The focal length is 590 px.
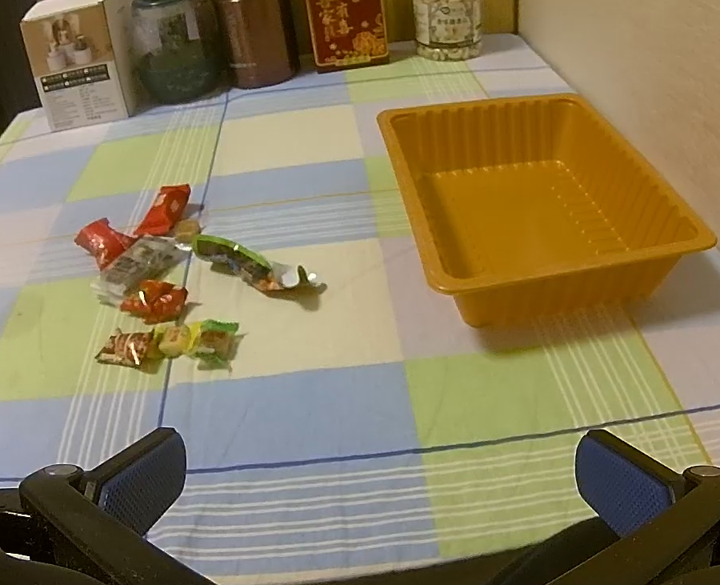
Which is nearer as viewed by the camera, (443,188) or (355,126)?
(443,188)

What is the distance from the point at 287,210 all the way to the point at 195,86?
0.35 metres

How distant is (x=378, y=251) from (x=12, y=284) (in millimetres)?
361

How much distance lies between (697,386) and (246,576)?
0.31 m

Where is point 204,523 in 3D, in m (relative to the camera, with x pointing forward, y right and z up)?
(0.325, -0.092, -0.135)

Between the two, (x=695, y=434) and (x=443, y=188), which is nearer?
(x=695, y=434)

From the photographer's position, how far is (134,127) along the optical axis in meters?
0.76

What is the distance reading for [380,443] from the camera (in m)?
0.36

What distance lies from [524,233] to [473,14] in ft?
1.44

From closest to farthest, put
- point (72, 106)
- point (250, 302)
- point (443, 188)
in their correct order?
point (250, 302)
point (443, 188)
point (72, 106)

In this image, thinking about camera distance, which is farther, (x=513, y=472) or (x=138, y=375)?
(x=138, y=375)

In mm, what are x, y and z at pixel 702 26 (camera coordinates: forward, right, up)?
(416, 292, 228)

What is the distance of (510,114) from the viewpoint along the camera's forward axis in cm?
56.0

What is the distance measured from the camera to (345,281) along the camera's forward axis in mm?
478

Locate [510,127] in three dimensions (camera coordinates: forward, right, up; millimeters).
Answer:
(567, 148, 163)

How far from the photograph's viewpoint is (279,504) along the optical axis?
332 mm

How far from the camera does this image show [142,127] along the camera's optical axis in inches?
29.77

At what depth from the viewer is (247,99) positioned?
30.91 inches

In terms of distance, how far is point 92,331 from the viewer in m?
0.47

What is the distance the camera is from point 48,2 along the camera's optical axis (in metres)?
0.70

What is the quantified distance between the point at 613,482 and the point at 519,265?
1.217 ft

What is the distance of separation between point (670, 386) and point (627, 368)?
33 mm

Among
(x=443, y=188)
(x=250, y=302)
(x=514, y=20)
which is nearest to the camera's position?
(x=250, y=302)
